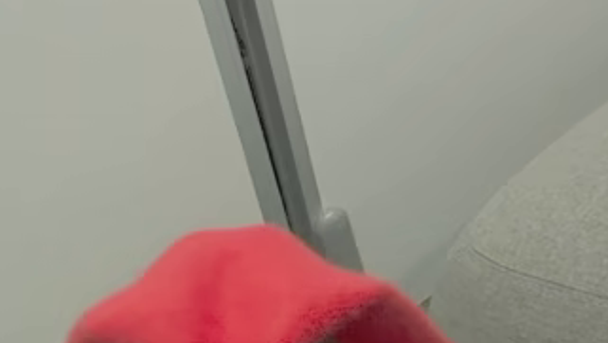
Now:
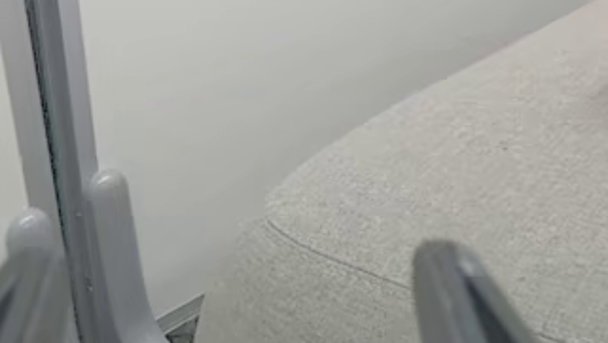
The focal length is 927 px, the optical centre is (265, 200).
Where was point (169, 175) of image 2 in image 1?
[383, 202]
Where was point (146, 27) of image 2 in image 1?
[347, 83]
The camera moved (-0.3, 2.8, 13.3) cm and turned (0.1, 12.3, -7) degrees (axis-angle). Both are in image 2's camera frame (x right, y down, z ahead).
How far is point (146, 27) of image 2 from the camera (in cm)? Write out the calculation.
In image 1: (347, 83)
Lens distortion: small
Corrected for the turn = (347, 83) rotated by (-0.1, -12.3, 7) degrees = (161, 83)
Disparity in y = 83 - 27 = 56 px
Pixels from centre = 83 - 200 = -117 px
Depth = (focal length × move down - pixels from centre × move ahead) / disparity = (927 × 2.8 - (-117) × 13.3) / 56 = (2595.6 - (-1556.1)) / 56 = 4151.7 / 56 = 74.1 cm
